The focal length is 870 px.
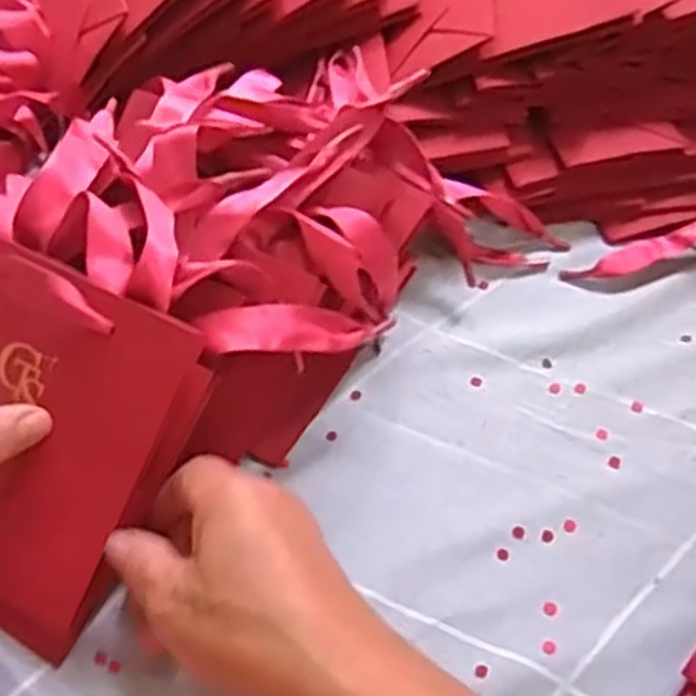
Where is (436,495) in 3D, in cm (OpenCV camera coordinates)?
(4.0, 6.9, 40.2)

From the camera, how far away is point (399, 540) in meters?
0.389

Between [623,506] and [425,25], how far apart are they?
294mm

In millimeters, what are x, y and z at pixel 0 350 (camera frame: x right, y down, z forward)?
(-149, 1, 362)

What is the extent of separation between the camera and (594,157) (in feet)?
1.611

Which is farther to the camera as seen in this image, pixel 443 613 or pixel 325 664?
pixel 443 613

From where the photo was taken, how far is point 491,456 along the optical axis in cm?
41.6

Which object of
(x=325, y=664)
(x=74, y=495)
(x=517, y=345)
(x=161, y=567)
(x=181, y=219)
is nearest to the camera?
(x=325, y=664)

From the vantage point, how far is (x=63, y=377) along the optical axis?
35.2cm

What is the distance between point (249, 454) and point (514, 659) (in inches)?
5.71

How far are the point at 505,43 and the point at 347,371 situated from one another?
0.199 m

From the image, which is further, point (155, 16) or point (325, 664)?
point (155, 16)

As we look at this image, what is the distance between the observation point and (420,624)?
36.2 centimetres

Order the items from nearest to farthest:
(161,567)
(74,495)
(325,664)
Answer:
(325,664) < (161,567) < (74,495)

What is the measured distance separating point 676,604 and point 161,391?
0.234m

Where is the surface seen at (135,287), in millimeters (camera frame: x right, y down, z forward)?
(-86, -24, 346)

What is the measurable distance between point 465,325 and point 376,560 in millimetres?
142

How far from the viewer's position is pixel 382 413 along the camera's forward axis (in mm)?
428

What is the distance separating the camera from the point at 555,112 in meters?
0.502

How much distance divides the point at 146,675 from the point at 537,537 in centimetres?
18.0

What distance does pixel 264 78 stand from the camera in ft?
1.580

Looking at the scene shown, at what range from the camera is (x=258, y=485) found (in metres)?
0.313
